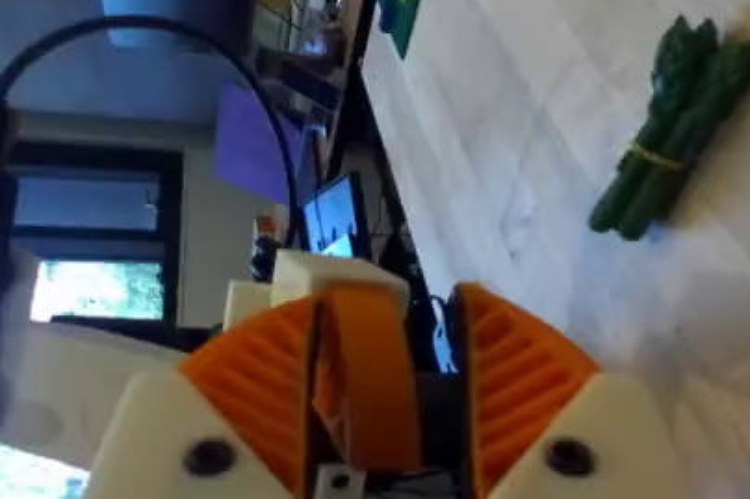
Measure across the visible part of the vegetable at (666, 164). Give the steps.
Physical size: about 9.0 cm
Opposite edges: (636, 240), (719, 31)
Size in pixels = sqrt((719 - 636)^2 + (240 - 31)^2) = 225 px
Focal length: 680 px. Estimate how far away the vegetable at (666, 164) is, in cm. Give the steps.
Distance from the camera = focal length * physical size / size in pixels = 680 * 9.0 / 225 = 27.2 cm
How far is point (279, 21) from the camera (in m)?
2.309
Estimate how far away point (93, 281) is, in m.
3.077
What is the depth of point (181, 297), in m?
3.020
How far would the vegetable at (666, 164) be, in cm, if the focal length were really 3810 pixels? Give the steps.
Distance from the camera = focal length * physical size / size in pixels = 3810 * 9.0 / 225 = 152.4 cm
